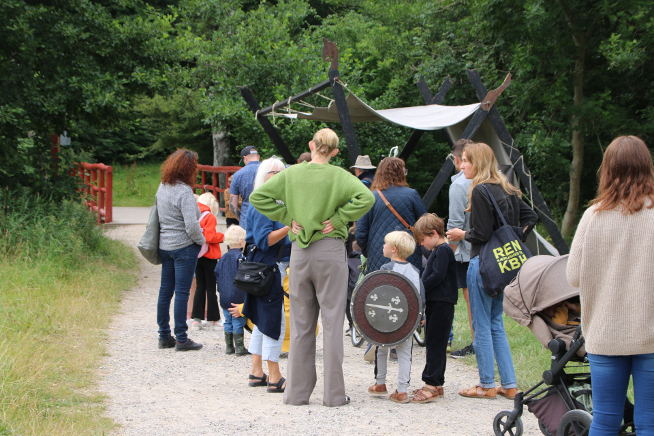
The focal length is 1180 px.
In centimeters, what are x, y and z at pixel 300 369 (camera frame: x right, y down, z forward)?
(-18, 102, 796)

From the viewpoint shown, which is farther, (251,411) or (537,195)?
(537,195)

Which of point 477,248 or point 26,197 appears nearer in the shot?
point 477,248

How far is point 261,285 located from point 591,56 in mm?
17223

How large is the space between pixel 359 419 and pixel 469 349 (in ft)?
12.7

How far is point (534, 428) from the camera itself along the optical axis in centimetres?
754

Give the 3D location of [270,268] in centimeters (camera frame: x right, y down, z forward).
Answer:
(-41, 37, 862)

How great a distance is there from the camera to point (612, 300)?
4.96 m

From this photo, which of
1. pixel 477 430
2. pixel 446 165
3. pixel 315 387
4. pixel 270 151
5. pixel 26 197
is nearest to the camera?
pixel 477 430

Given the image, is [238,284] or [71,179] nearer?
[238,284]

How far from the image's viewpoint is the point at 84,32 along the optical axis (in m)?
17.8

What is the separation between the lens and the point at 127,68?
18.8 metres

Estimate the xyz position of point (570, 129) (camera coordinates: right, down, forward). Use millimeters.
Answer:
(5024, -1834, 24312)

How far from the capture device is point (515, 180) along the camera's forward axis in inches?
545

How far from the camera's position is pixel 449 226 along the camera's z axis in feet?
34.8

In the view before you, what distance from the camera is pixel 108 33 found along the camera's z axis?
18172mm

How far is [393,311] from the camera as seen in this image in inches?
313

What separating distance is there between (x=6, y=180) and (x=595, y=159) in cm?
1472

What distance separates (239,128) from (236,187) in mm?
11388

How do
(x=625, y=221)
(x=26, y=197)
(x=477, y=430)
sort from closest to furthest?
(x=625, y=221) → (x=477, y=430) → (x=26, y=197)

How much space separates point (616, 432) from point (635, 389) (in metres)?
0.26

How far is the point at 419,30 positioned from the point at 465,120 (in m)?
12.8

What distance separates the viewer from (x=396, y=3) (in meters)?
29.9
